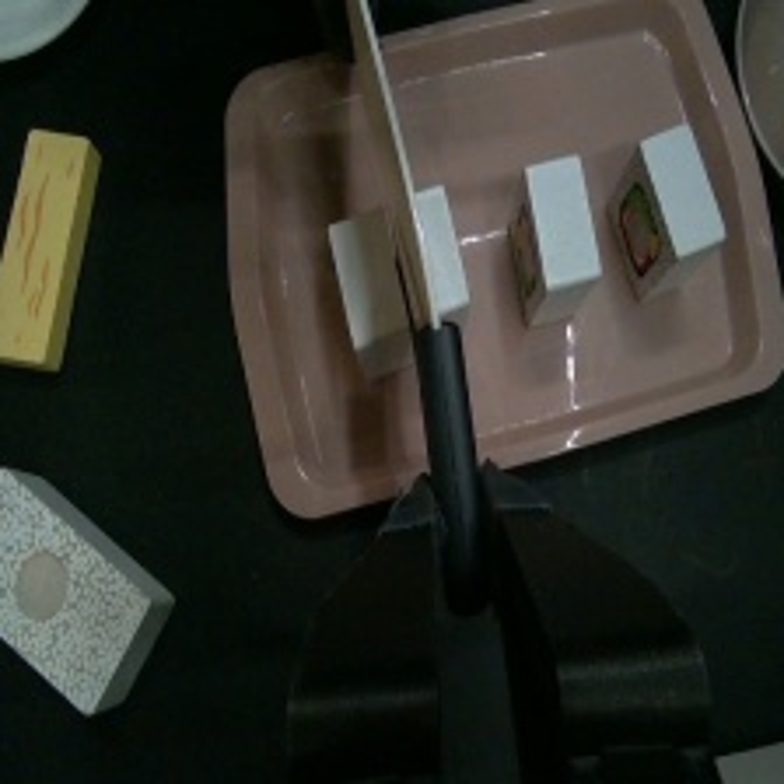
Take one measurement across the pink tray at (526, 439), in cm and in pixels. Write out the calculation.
True span ~ 22.9 cm
Edge pixels: (232, 281), (756, 172)
Apparent span = sqrt((756 - 232)**2 + (281 - 172)**2) = 535 px
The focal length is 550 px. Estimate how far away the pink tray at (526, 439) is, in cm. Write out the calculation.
Depth = focal length * true span / apparent span = 550 * 22.9 / 535 = 23.5 cm
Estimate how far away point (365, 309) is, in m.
0.197
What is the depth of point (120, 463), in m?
0.225
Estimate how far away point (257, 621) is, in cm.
21.7
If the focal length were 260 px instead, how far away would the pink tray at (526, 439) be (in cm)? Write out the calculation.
Depth = focal length * true span / apparent span = 260 * 22.9 / 535 = 11.1 cm
